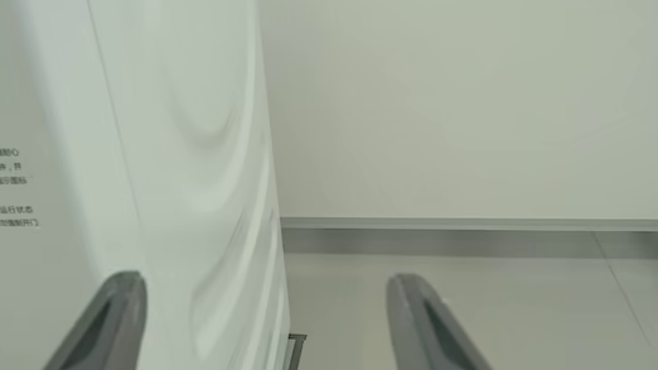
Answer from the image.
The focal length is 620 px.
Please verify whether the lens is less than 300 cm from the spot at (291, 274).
yep

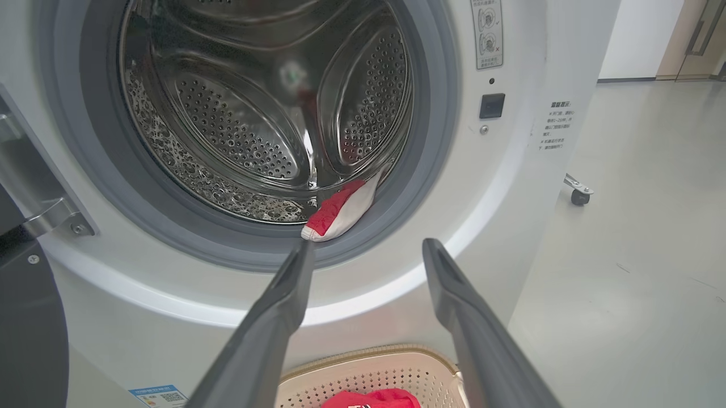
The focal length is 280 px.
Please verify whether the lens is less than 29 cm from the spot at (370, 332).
nope

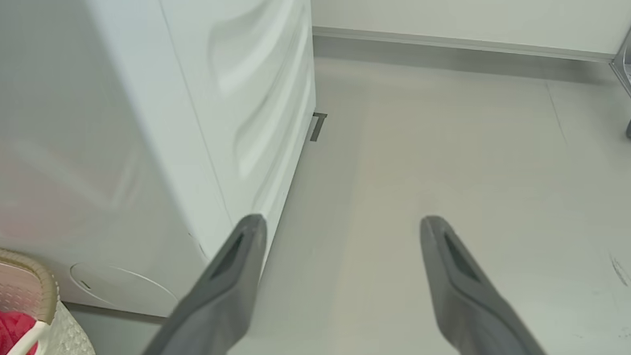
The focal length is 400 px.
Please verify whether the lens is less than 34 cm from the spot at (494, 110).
nope

